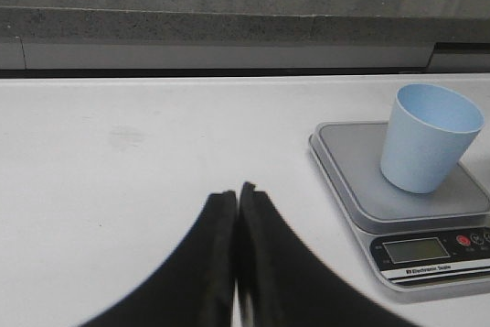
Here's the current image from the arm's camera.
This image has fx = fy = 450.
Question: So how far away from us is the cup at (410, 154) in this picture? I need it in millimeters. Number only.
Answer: 400

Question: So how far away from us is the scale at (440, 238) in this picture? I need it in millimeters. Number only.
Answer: 405

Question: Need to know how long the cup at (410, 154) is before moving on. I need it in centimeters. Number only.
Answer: 10.4

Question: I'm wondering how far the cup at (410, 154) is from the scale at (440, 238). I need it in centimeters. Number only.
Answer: 8.1

